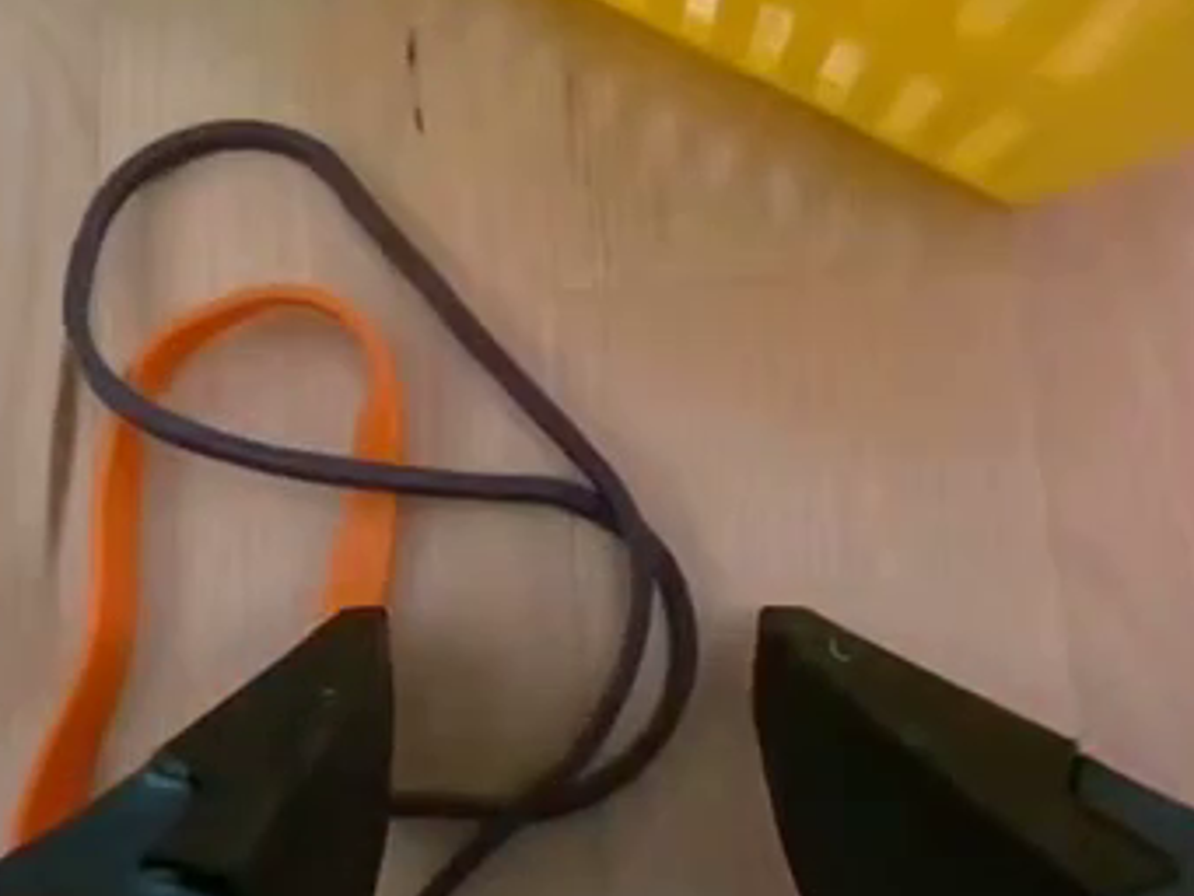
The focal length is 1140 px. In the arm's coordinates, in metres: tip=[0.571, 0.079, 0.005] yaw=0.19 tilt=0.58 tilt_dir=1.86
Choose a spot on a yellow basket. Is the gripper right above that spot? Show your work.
Yellow basket: pixel (1038, 8)
Going straight down, the gripper lands at: (561, 676)
Offset right in the image ≈ 0.033 m
Offset up in the image ≈ 0.045 m
Image right, in the arm's axes = (cos(yaw), sin(yaw)) = (cos(0.19), sin(0.19)) = (0.982, 0.189)
Image up, in the arm's axes = (-sin(yaw), cos(yaw)) = (-0.189, 0.982)
Move = offset right × image right + offset up × image up = 0.033 × (0.982, 0.189) + 0.045 × (-0.189, 0.982) = (0.024, 0.050) m
Goal = tip + move = (0.571, 0.079) + (0.024, 0.050) = (0.595, 0.129) m
Length of the move = √(0.024² + 0.050²) = 0.055 m
Lined up (within 0.02 m)? 0.055 ≥ 0.02, so no
